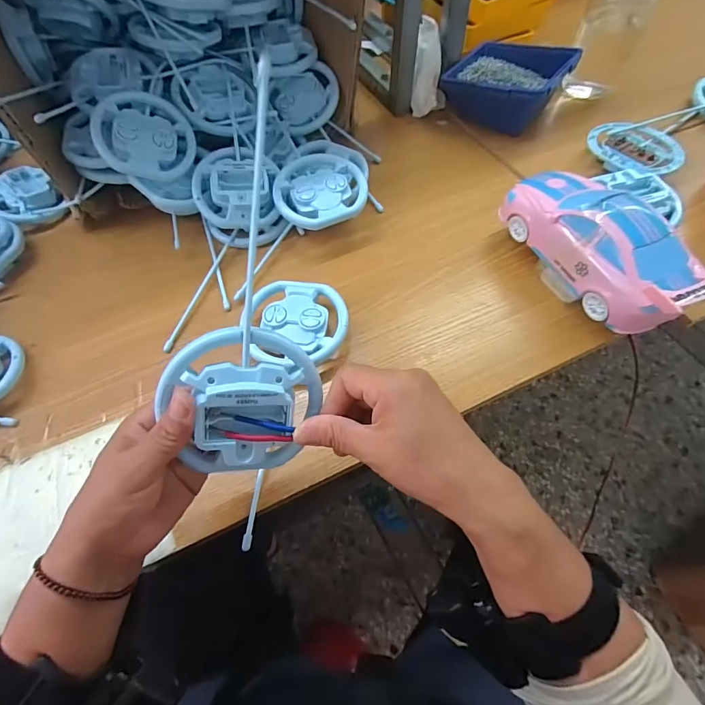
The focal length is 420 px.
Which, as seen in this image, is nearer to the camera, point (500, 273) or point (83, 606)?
point (83, 606)

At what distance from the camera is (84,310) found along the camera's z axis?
0.467 meters

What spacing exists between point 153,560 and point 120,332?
0.820ft

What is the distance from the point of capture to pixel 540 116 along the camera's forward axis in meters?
0.611

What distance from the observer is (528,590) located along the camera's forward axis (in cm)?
23.7

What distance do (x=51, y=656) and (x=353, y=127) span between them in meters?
0.642

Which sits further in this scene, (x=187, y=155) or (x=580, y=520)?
(x=580, y=520)

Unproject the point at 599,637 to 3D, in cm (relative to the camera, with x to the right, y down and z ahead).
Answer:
(13.1, 15.3, 23.6)

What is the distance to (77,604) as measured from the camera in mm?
241

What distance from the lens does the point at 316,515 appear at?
1080 mm

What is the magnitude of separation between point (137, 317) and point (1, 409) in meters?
0.157

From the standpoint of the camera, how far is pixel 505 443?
3.650 ft

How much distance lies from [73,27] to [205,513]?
22.72 inches

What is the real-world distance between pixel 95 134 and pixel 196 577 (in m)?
0.543

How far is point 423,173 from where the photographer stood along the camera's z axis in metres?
0.558

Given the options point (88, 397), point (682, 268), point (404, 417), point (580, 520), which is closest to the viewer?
point (404, 417)

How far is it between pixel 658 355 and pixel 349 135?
3.563 ft

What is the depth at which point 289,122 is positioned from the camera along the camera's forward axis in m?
0.560

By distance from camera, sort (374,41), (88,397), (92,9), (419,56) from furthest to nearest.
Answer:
(374,41), (419,56), (92,9), (88,397)

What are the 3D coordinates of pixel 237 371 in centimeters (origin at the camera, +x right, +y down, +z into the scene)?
(-7.1, 1.1, 25.3)

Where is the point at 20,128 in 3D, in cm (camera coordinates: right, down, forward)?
(-34.1, -22.9, 40.7)

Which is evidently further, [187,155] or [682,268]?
[187,155]

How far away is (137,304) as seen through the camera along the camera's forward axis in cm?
47.9
